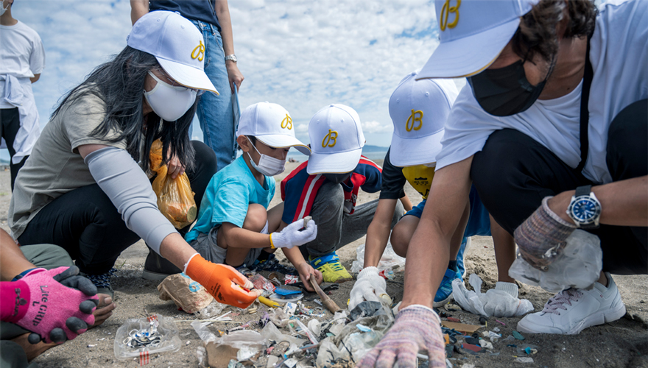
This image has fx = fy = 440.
Question: Please report the distance between the lens and the plastic wrapper at pixel (x=565, y=266). Give it in cm.
Answer: 87.9cm.

Question: Please report the distance between the lens and the orange plastic bag at pixel (x=172, y=191). Give it in cm.
Answer: 132.8cm.

Question: I'd like to know which is nearer the camera: the surface at (x=326, y=204) or the white sneaker at pixel (x=576, y=310).
Answer: The white sneaker at pixel (x=576, y=310).

Question: need distance the plastic wrapper at pixel (x=565, y=266) to the gray arm sleeve at pixel (x=129, y=193)
Give it in cm.
Answer: 95.8cm.

Question: What's nearer the camera in this picture, the black face mask at pixel (x=506, y=89) or the gray arm sleeve at pixel (x=129, y=193)?
Answer: The black face mask.

